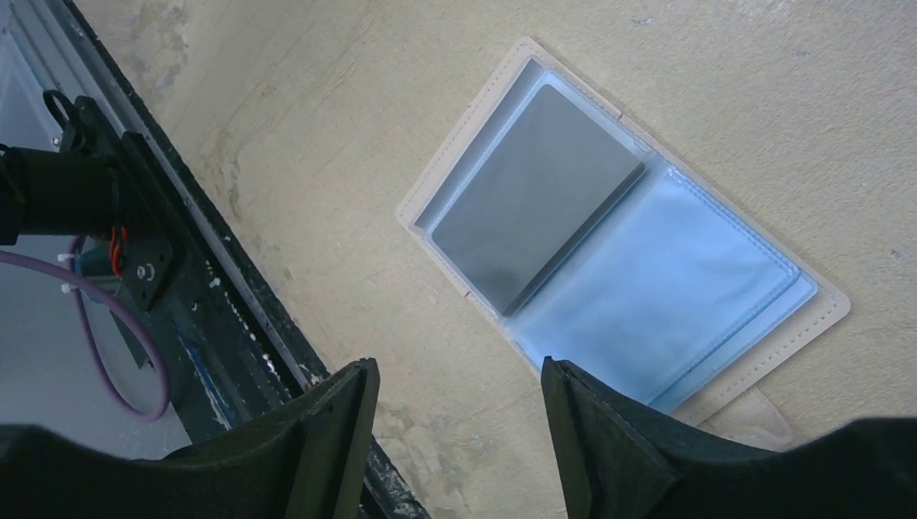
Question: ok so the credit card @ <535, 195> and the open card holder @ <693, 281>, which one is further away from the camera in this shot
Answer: credit card

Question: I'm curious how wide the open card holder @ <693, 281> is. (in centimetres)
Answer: 10

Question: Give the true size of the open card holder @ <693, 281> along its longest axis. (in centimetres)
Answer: 16

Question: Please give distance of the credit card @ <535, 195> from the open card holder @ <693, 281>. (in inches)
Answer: 3

